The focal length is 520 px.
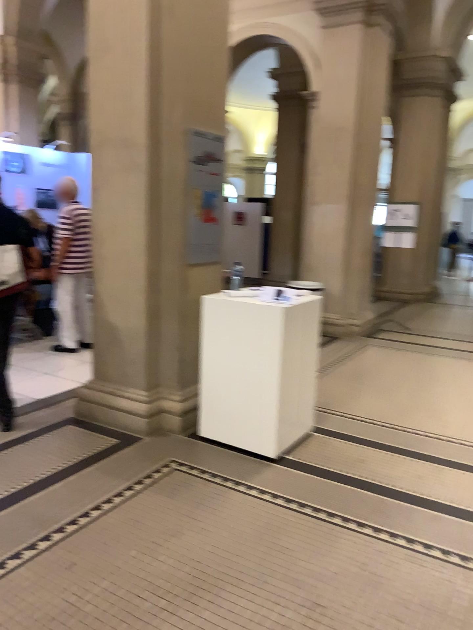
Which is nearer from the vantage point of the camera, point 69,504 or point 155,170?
point 69,504

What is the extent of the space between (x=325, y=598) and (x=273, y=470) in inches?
43.6

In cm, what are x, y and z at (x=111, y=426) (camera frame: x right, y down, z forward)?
(-90, 80, 373)

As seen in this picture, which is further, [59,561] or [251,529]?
[251,529]

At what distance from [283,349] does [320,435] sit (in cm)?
90

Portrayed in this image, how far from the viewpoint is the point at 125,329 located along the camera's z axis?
3.72 meters

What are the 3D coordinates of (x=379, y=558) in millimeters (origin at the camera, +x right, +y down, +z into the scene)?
(643, 1115, 2381)

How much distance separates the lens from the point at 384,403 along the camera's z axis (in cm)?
441

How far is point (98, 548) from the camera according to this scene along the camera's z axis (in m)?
2.38

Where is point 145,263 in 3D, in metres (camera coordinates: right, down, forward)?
(-0.62, -0.34, 3.55)

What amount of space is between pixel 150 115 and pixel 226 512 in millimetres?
2474

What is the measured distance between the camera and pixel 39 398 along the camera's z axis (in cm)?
403

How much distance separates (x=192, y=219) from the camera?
12.1 ft

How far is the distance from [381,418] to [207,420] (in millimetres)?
1440

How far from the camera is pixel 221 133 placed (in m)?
3.75

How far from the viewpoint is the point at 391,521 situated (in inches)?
106

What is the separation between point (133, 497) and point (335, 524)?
1.07 m

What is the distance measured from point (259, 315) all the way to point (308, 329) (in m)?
0.39

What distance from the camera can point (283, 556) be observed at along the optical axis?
237 cm

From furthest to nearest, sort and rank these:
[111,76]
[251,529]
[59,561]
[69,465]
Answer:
[111,76] > [69,465] > [251,529] > [59,561]

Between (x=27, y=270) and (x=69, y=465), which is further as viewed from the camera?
(x=27, y=270)

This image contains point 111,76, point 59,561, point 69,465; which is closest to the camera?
point 59,561

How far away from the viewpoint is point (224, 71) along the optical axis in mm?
3752
